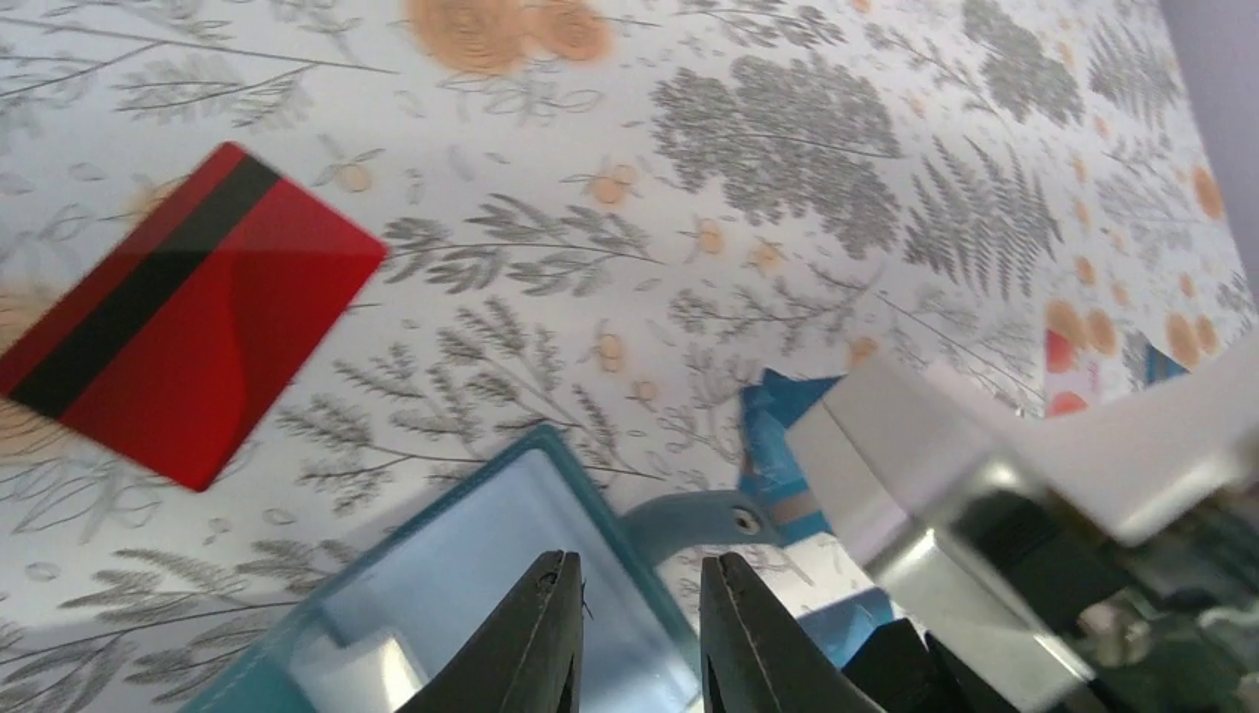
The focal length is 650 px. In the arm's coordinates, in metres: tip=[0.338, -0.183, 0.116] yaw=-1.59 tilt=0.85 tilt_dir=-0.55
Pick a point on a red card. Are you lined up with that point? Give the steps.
Red card: at (159, 360)
Where the gripper would land if lowered vertically: (474, 563)
Offset right in the image ≈ -0.081 m
Offset up in the image ≈ 0.052 m
Image right, in the arm's axes = (cos(yaw), sin(yaw)) = (cos(-1.59), sin(-1.59)) = (-0.019, -1.000)
Image up, in the arm's axes = (-sin(yaw), cos(yaw)) = (1.000, -0.019)
Move = offset right × image right + offset up × image up = -0.081 × (-0.019, -1.000) + 0.052 × (1.000, -0.019) = (0.054, 0.080) m
New position = tip + move = (0.338, -0.183) + (0.054, 0.080) = (0.392, -0.103) m
Distance to move = √(0.054² + 0.080²) = 0.097 m
Lined up (within 0.02 m)? 0.097 ≥ 0.02, so no
